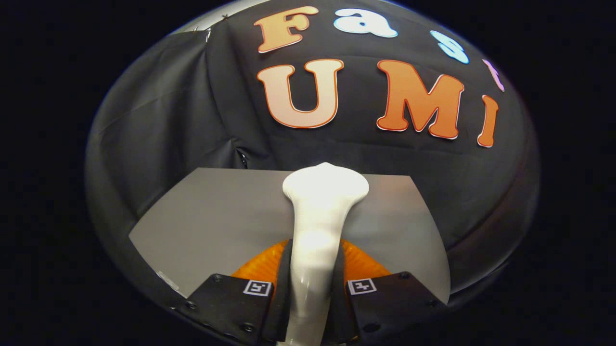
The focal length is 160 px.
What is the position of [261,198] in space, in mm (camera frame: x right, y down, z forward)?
(-77, 34, 231)

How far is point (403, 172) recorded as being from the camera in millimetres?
593

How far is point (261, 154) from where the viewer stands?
0.719 meters

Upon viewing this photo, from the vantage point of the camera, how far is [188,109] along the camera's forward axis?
462mm

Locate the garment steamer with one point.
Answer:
(317, 230)

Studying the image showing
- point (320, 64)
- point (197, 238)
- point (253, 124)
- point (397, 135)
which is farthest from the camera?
point (253, 124)

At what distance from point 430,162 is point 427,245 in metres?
0.552

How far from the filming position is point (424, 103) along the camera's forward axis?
389mm

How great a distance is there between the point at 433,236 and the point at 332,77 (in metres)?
0.565

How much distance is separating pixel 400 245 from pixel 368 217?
6.1 cm

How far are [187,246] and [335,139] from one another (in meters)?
0.583

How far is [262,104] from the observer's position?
1.795 ft

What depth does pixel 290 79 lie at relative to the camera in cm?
45.6

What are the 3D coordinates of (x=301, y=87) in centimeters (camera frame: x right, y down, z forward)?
(-3.7, -37.3, 47.0)

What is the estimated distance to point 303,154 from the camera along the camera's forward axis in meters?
0.662

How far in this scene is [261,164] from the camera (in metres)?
0.764

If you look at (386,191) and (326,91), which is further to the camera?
(326,91)

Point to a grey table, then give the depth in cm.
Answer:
(216, 216), 20.4 cm
